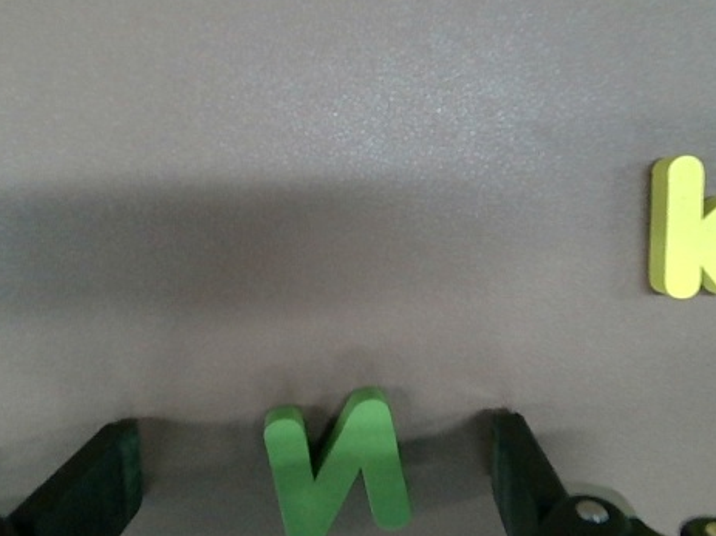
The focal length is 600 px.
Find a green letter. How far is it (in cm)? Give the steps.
Pixel: (364, 441)
Opposite edges: (275, 483), (397, 454)
Size in pixels = √((397 − 275)² + (483 − 454)²) = 125 px
Physical size ≈ 2.8 cm
Depth = focal length × physical size / size in pixels = 600 × 2.8 / 125 = 13.4 cm
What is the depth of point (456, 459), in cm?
14.4
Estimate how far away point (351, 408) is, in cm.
13.7
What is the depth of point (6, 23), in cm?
13.3
